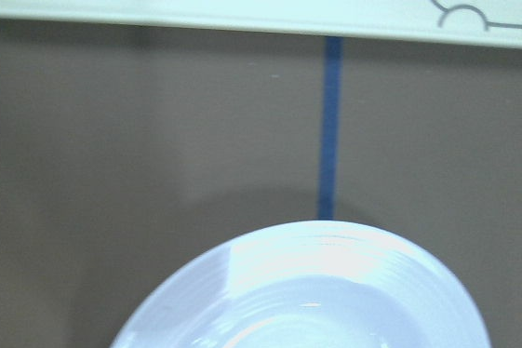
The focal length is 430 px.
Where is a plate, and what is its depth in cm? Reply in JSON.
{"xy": [342, 302], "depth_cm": 23.6}
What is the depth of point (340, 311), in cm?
23.9
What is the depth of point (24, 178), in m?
0.224
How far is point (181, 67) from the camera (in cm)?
22.7
